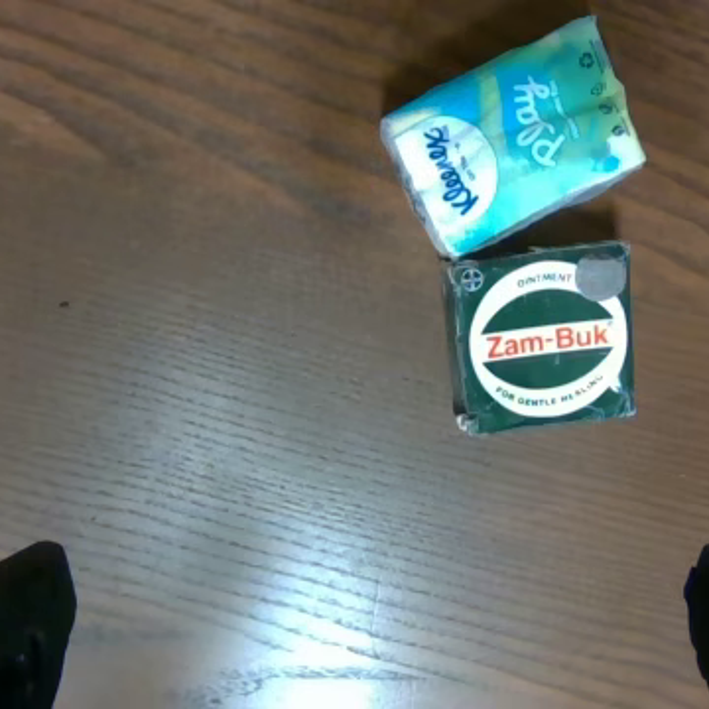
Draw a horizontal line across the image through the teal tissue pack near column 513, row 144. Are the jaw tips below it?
yes
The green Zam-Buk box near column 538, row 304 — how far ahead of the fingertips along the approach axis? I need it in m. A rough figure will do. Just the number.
0.14
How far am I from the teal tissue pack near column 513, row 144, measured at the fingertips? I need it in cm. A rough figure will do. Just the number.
15
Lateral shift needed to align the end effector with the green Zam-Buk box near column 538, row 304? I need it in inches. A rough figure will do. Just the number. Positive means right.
+2
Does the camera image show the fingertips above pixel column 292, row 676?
yes
